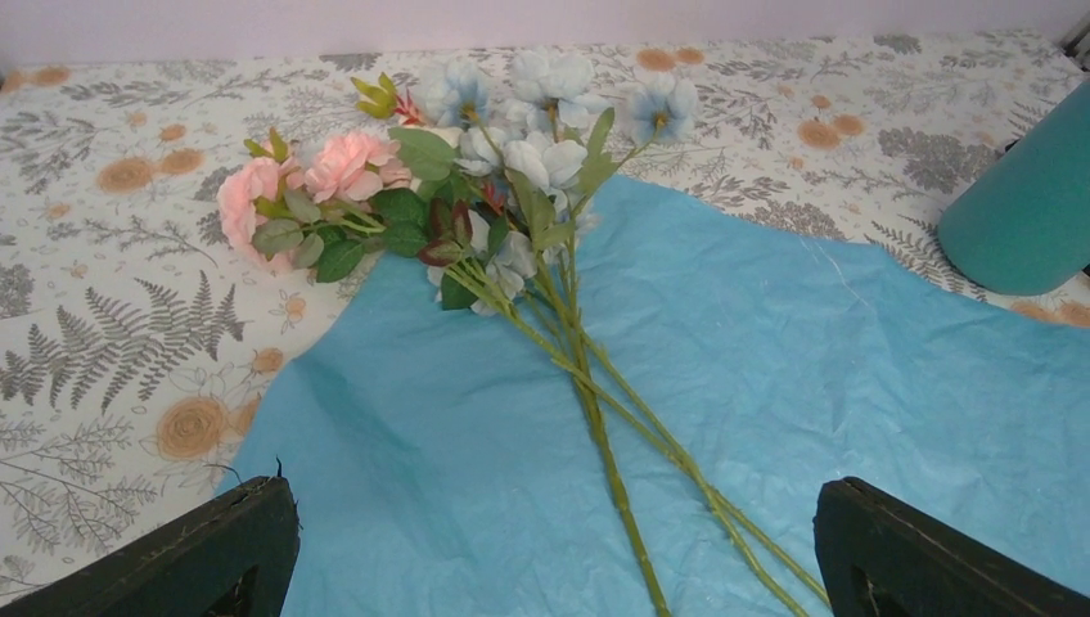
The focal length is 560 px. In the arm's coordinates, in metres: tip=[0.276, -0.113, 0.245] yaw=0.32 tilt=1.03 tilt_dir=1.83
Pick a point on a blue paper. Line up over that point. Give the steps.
Blue paper: pixel (823, 372)
Where the gripper would land: below the picture
Offset right in the picture ~ 0.207 m
Offset up in the picture ~ 0.154 m
Picture right, in the arm's axes = (cos(yaw), sin(yaw)) = (cos(0.32), sin(0.32)) = (0.949, 0.315)
Picture up, in the arm's axes = (-sin(yaw), cos(yaw)) = (-0.315, 0.949)
Move = offset right * picture right + offset up * picture up = 0.207 * (0.949, 0.315) + 0.154 * (-0.315, 0.949) = (0.148, 0.211) m
Goal = tip + move = (0.276, -0.113) + (0.148, 0.211) = (0.424, 0.098) m
Distance to move = sqrt(0.148**2 + 0.211**2) = 0.258 m
Already lined up (within 0.02 m)? 0.258 >= 0.02, so no
